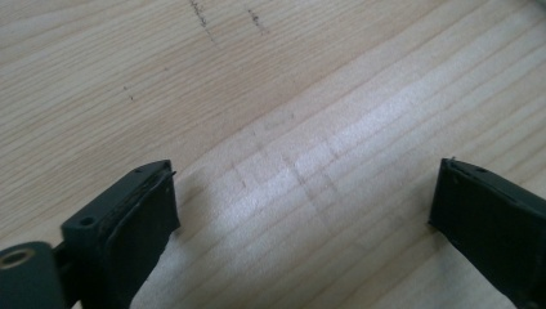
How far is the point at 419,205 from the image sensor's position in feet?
0.324

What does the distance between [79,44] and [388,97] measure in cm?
13.7

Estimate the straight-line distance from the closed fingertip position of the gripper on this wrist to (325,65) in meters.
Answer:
0.047

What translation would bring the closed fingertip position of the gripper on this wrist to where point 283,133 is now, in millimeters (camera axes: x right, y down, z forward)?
(-5, -16, -5)

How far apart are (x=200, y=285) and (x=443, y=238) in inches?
3.35

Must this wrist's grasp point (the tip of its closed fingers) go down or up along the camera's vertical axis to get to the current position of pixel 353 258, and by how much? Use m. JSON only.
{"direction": "down", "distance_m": 0.028}

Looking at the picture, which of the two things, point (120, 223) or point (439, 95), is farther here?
point (439, 95)

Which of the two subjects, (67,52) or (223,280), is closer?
(223,280)

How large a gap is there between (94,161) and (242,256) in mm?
70

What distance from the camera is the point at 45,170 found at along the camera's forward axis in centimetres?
11.0

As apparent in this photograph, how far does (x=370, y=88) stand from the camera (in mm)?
112

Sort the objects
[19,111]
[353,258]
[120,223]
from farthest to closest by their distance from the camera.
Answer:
[19,111] > [353,258] > [120,223]

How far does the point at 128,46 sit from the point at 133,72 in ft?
0.045

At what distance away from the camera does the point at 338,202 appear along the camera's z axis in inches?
3.95

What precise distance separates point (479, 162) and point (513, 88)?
3.5 centimetres

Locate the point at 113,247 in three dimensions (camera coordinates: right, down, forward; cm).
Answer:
(-3.3, 2.0, 5.8)

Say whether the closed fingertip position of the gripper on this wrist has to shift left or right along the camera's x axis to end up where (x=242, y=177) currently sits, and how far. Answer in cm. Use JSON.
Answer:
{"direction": "left", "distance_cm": 2.1}

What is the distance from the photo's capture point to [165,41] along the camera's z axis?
124mm

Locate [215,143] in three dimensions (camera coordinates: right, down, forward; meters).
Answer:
(-0.022, -0.004, 0.110)

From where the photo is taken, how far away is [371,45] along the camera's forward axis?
118 mm

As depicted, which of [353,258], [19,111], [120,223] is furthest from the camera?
[19,111]

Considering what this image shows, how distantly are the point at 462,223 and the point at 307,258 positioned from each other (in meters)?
0.048

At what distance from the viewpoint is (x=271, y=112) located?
112mm

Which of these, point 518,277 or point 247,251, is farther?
point 247,251

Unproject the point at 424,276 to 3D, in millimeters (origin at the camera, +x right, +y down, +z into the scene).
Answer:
(50, 40, 92)

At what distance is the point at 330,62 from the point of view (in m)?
0.117

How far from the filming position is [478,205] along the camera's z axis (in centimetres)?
7.0
